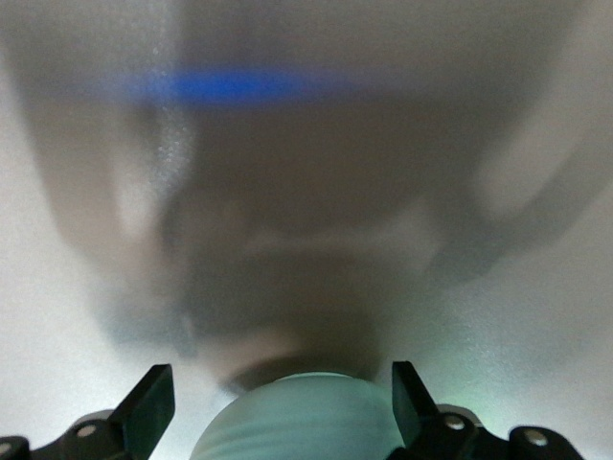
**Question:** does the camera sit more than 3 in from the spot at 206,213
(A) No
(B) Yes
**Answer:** B

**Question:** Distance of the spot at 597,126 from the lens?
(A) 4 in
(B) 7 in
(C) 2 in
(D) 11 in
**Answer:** A

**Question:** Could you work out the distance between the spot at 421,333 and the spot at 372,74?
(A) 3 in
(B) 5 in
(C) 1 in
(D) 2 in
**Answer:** B

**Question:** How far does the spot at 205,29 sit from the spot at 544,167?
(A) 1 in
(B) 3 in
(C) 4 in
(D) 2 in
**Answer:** C

